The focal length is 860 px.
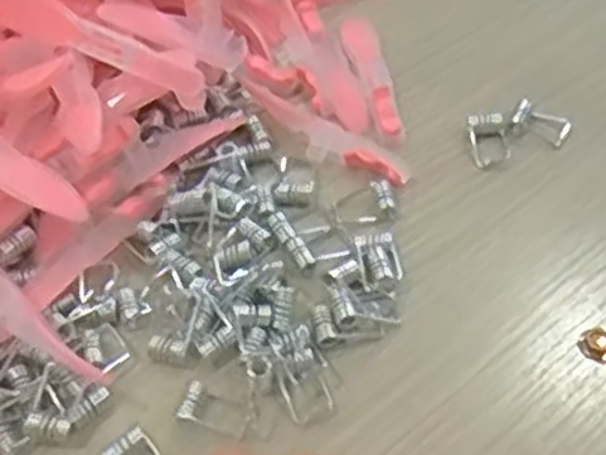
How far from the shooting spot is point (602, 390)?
26.2 centimetres

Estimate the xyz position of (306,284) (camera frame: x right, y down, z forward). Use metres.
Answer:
(0.002, 0.020, 0.300)

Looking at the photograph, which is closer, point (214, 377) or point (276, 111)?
point (214, 377)

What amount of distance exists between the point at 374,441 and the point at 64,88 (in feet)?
0.514

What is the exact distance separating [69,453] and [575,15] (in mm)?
270

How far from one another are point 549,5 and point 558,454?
0.208 metres

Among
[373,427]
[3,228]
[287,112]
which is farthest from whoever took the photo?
[287,112]

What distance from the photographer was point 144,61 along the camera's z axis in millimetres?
312

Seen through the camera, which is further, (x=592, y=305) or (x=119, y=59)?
(x=119, y=59)

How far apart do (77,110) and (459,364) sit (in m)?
0.153

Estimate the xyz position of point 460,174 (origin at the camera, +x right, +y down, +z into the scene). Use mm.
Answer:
(60, -20, 324)

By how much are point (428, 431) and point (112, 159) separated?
14.5 centimetres

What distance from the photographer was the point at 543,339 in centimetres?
27.5

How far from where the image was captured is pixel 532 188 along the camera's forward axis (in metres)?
0.316

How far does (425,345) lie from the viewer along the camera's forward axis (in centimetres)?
28.1

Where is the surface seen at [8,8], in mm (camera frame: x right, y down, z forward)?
(-102, -76, 310)

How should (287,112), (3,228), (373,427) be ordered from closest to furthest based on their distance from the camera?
(373,427) < (3,228) < (287,112)

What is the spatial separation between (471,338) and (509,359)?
14mm

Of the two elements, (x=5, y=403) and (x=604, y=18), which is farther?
(x=604, y=18)

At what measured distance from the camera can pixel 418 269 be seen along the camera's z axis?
0.298 meters

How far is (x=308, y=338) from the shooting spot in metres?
0.281

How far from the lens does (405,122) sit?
0.340 meters

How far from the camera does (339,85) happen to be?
1.154ft
